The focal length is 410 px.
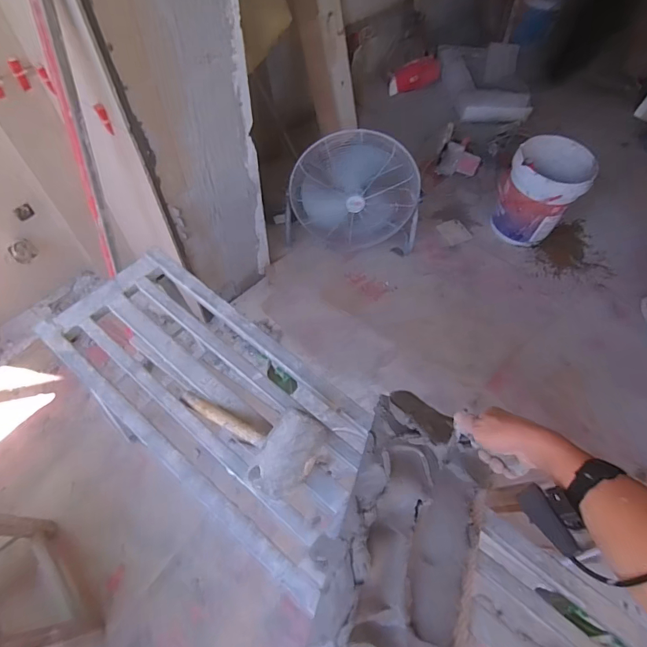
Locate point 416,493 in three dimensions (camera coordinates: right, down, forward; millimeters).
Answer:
(142, 260, 616)

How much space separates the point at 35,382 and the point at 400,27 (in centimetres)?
221.1

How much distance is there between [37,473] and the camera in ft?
3.887

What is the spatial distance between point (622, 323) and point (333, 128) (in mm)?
1422

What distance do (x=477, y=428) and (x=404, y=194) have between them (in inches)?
41.95

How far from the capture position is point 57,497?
1143mm

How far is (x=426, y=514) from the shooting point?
0.601 meters

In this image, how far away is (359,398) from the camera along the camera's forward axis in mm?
1386

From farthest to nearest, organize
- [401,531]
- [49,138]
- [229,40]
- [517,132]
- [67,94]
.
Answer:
[517,132]
[49,138]
[229,40]
[67,94]
[401,531]

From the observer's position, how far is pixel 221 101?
99.2cm

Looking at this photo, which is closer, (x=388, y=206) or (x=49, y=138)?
(x=49, y=138)

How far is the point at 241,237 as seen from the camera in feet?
4.456

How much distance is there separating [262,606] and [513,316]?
3.955 feet

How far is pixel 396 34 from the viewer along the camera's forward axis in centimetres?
200.3

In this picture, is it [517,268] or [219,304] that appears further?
[517,268]

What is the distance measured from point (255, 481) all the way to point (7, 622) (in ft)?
3.360

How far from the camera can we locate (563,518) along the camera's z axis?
402 mm

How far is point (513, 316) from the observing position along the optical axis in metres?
1.446

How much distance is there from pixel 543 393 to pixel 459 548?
0.994 metres

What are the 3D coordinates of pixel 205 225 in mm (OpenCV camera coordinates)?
(-349, -291, 1209)

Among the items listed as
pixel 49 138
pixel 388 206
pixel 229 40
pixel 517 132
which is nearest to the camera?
pixel 229 40

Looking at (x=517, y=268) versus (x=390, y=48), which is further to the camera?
(x=390, y=48)

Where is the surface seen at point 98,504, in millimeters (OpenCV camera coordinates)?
(-640, 514, 1150)
